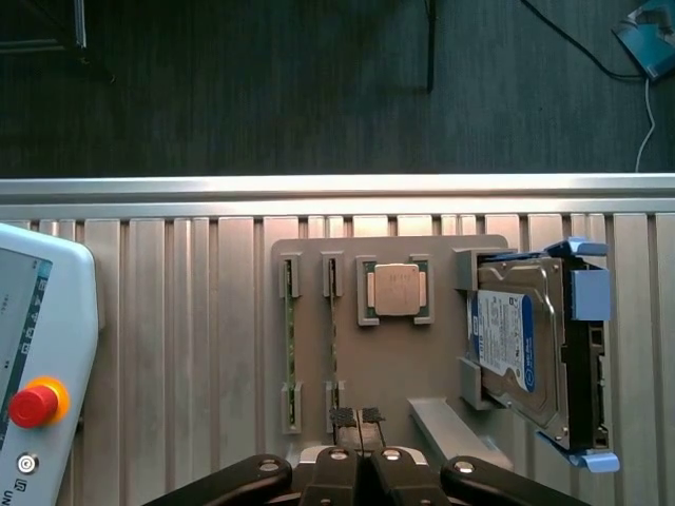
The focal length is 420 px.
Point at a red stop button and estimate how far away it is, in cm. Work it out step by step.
Location: (34, 406)
Opposite edges: (19, 392), (48, 420)
Apparent size = √((48 − 19)² + (420 − 392)²) = 40 px
Actual size ≈ 2.9 cm
Distance from the camera = focal length × actual size / apparent size = 420 × 2.9 / 40 = 30.4 cm
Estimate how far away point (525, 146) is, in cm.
126.4
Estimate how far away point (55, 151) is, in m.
1.195
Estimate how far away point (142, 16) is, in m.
1.237
